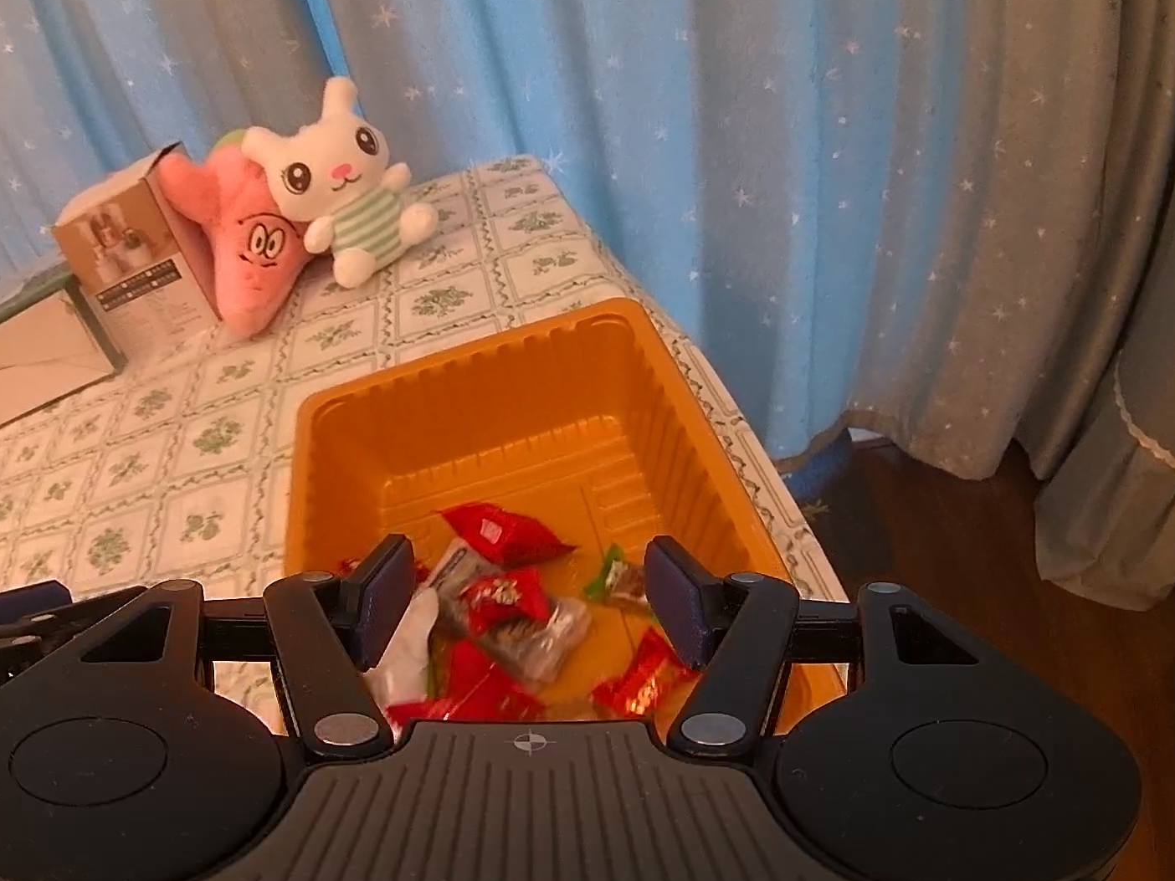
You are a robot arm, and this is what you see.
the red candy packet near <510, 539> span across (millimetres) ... 27
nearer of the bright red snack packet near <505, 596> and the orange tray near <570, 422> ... bright red snack packet
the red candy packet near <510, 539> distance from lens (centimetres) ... 30
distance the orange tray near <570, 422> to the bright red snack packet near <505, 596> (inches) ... 6
